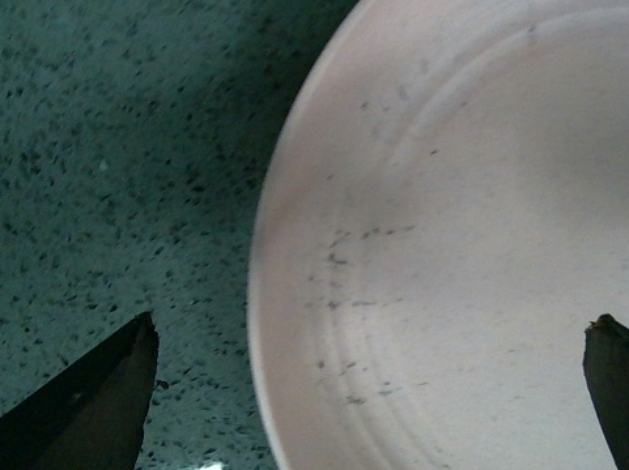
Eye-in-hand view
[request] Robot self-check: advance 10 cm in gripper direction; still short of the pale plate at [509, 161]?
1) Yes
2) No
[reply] 2)
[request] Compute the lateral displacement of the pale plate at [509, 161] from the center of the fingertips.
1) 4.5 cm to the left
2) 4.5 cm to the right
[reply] 2)
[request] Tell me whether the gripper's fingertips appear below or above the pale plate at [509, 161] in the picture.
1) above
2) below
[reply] 2)
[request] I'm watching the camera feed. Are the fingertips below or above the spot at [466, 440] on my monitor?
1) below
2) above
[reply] 2)
